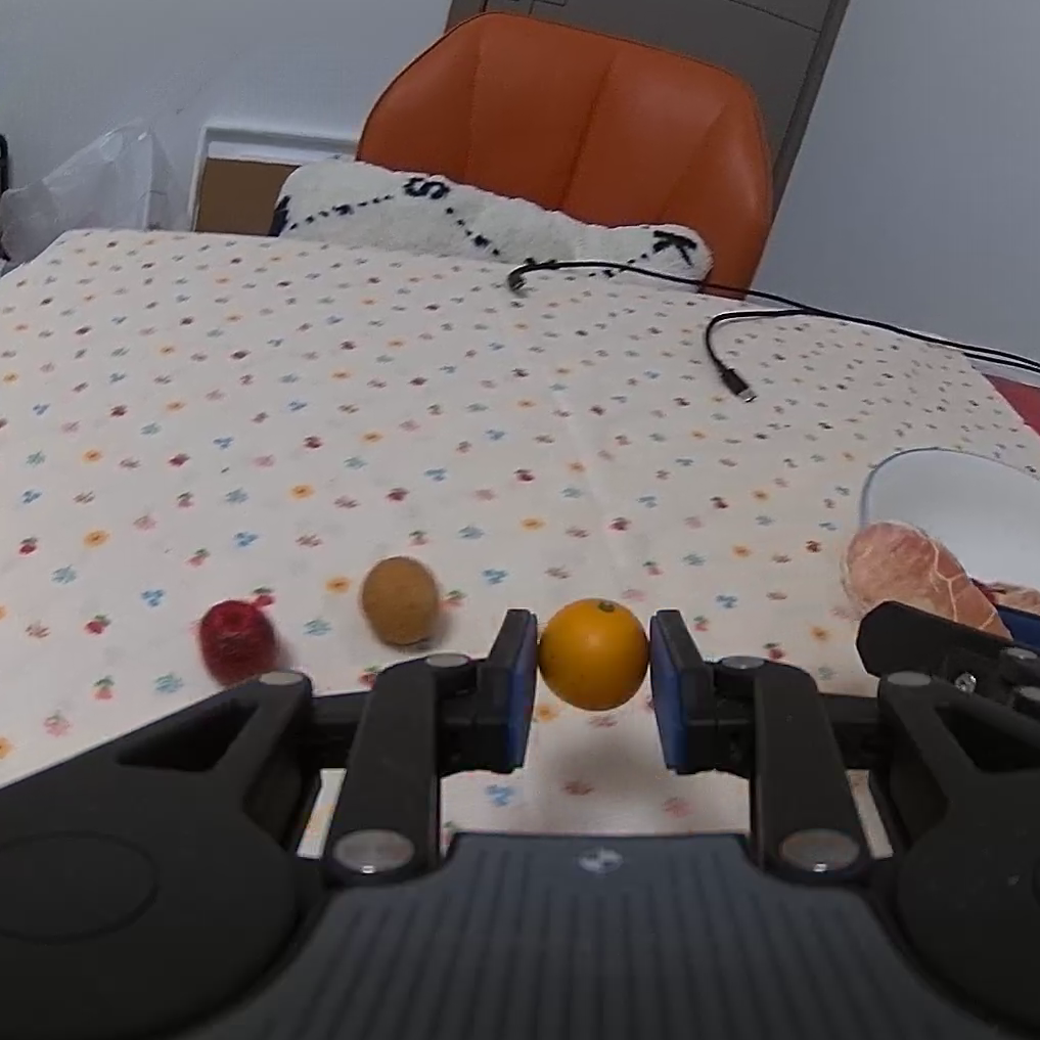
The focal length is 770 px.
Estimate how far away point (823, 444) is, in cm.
40.5
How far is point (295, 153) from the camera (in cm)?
143.6
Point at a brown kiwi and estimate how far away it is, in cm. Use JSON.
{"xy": [399, 599], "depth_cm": 21.5}
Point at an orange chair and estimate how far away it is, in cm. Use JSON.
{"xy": [576, 124], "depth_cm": 84.5}
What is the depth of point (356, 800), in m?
0.068
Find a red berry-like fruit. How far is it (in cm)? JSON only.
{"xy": [238, 642], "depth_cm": 18.5}
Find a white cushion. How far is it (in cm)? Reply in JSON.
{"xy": [494, 216], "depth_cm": 76.9}
